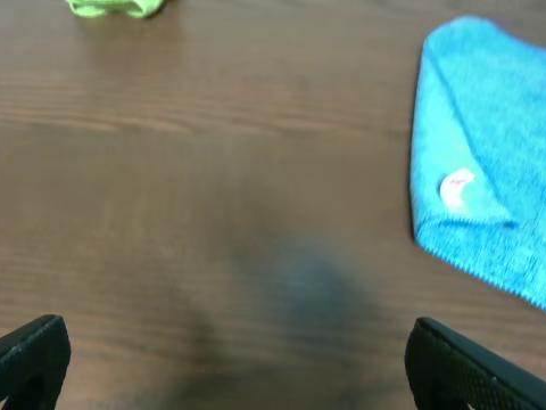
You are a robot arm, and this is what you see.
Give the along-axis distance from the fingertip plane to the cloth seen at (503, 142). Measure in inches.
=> Approx. 8.7 inches.
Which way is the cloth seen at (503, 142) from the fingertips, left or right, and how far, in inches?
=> Right by 8.6 inches.
